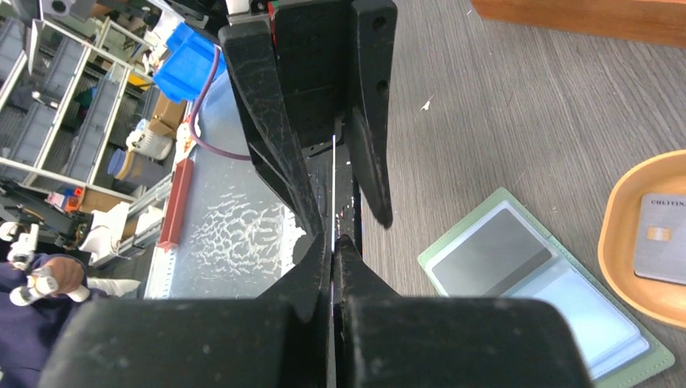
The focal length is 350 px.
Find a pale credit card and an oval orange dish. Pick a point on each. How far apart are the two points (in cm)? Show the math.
Pale credit card: pixel (661, 238), depth ≈ 22.3 cm
Oval orange dish: pixel (656, 298), depth ≈ 21.7 cm
Gap across the image ≈ 3.8 cm
Depth gap = 22.3 - 21.7 = 0.6 cm
Distance = √(gap across the image² + depth gap²) = √(3.8² + 0.6²) = 3.8 cm
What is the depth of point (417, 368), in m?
0.030
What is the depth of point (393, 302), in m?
0.034
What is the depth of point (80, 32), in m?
4.065
